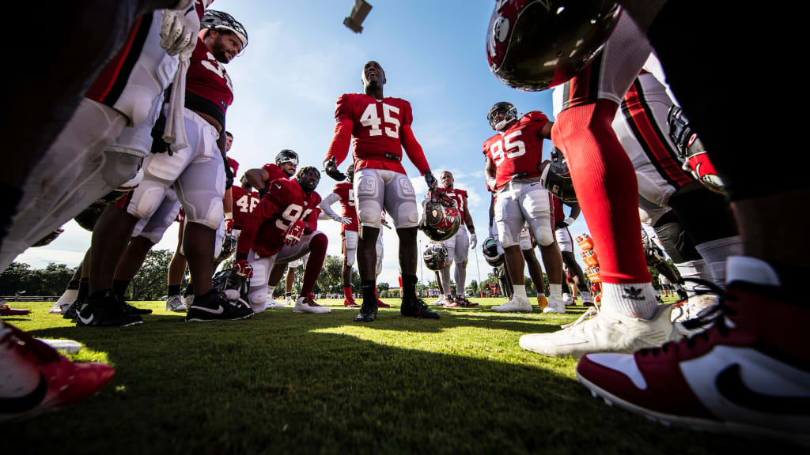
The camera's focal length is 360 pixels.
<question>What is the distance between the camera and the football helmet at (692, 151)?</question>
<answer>97.1 cm</answer>
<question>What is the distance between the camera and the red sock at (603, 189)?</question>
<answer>80.6 cm</answer>
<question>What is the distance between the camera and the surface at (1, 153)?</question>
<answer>41.1 cm</answer>
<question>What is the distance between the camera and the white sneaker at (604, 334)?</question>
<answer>76.8 cm</answer>
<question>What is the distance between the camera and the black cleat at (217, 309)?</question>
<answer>156.1 cm</answer>
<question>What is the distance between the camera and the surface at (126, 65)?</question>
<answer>75.9 cm</answer>
